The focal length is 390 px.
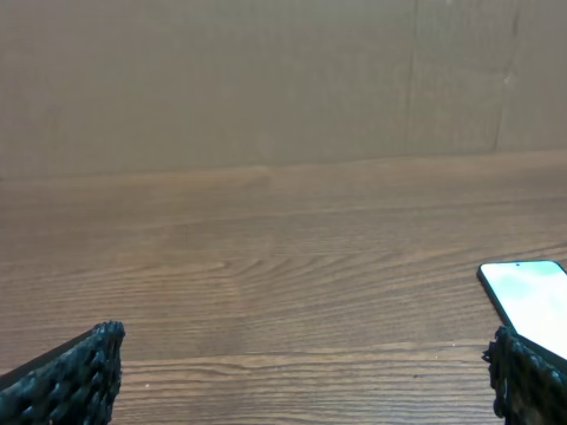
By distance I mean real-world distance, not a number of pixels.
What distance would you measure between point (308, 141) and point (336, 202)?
151mm

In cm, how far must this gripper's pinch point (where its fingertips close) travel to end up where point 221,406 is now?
20.3

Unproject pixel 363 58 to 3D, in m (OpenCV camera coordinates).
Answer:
(0.115, -0.222, 0.544)

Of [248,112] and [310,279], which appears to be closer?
[310,279]

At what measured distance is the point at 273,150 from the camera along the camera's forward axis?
61.4cm

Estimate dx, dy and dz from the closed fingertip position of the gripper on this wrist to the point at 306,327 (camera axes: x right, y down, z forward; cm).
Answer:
(1.3, 6.2, 22.3)

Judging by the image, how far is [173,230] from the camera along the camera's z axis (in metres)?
0.473

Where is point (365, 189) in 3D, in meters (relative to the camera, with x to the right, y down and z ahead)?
(0.113, -0.032, 0.520)

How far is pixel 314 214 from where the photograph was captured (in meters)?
0.476

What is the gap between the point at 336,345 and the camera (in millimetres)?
299

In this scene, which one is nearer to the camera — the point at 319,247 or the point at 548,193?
the point at 319,247

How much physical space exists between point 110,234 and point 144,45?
0.885ft

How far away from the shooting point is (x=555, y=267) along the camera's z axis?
335mm

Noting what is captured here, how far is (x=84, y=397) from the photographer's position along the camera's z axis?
0.277ft

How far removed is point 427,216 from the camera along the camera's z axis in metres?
0.446

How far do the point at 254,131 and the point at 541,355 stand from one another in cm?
55.7

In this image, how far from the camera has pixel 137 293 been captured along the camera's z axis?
379 mm

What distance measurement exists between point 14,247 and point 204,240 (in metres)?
0.227

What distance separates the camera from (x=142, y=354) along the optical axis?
1.027ft

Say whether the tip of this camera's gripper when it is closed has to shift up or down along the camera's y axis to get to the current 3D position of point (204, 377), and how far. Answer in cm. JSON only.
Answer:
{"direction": "down", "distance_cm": 8.8}

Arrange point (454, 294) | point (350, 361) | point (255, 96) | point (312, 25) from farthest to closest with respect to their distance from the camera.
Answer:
point (255, 96)
point (312, 25)
point (454, 294)
point (350, 361)

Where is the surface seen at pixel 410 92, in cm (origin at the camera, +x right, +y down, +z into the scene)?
(19.1, -18.0, 56.2)

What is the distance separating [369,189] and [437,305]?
0.743ft

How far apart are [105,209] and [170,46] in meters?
0.243

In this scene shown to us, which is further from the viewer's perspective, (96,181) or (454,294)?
(96,181)

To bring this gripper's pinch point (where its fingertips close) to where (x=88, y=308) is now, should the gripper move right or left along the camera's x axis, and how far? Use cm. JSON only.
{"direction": "left", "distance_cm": 18.6}

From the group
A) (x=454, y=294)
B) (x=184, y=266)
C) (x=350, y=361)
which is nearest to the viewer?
(x=350, y=361)
